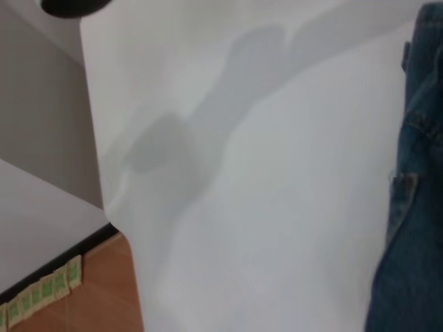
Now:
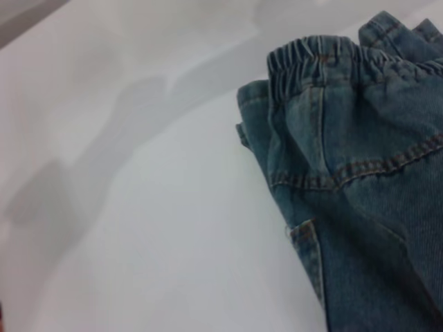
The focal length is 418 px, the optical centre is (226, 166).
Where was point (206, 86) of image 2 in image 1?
[341, 31]
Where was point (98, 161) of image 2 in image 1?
[219, 112]
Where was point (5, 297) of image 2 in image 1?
[132, 242]
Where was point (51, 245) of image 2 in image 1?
[175, 196]
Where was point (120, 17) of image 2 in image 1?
out of view
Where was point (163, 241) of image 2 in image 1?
[293, 205]
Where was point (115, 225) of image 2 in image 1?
[240, 182]
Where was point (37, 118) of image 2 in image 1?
[152, 62]
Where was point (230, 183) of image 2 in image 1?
[373, 147]
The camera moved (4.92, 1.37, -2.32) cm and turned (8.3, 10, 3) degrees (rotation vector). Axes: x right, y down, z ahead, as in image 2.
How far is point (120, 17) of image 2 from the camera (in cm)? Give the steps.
In image 1: out of view, so can't triangulate
Estimated depth ≈ 56.2 cm
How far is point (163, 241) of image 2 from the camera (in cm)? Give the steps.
In image 1: (293, 205)
Lens distortion: small
With the camera's turn undone = (293, 205) rotated by (-8.3, -10, -3) degrees = (224, 265)
Shift in x = 224 − 163 = 61 px
Pixels from centre = 224 − 226 = -2 px
Depth = (focal length × move right − pixels from centre × move ahead) ÷ shift = (418 × 4.92 − (-2) × (-2.32)) ÷ 61 = (2056.56 − 4.64) ÷ 61 = 2051.92 ÷ 61 = 33.6 cm
